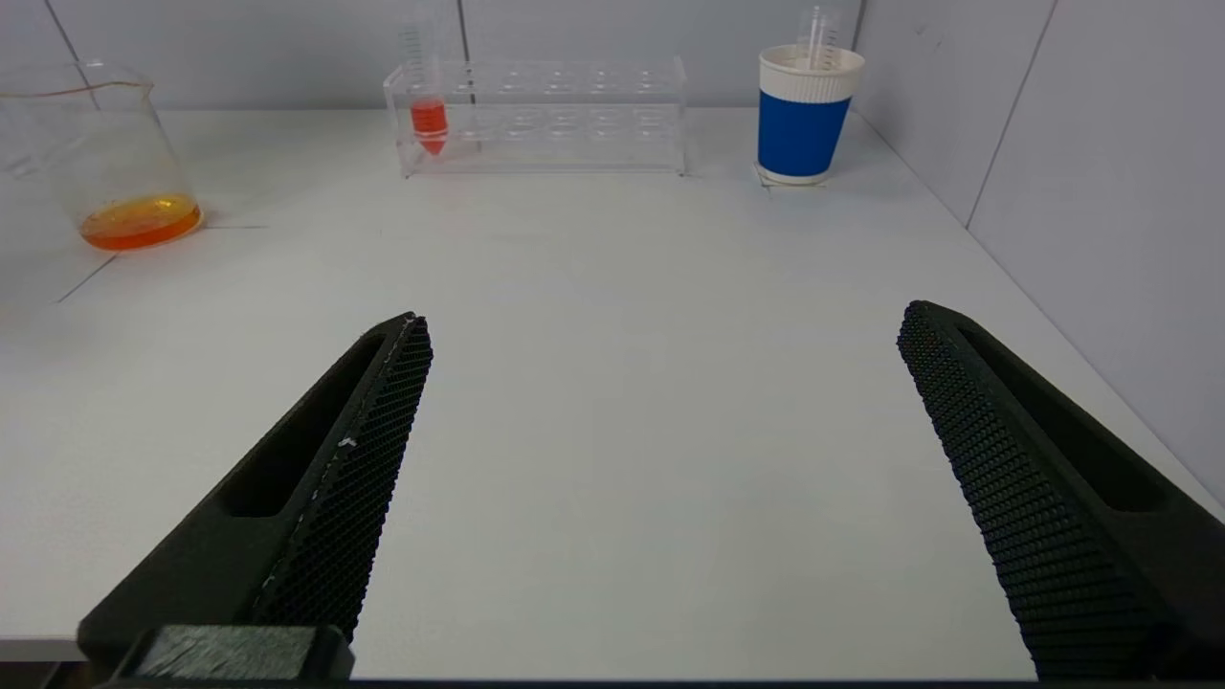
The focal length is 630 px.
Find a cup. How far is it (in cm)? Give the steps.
Location: (806, 94)
Endpoints: (809, 184), (811, 69)
Apparent span = √((811 − 809)² + (184 − 69)²) = 115 px
Actual span ≈ 8.8 cm
Distance from the camera = focal length × actual span ÷ apparent span = 630 × 8.8 ÷ 115 = 48.2 cm
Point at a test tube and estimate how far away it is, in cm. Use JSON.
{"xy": [814, 51], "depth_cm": 48.8}
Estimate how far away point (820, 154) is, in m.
0.485
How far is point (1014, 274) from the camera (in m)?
0.395
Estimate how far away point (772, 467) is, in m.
0.277
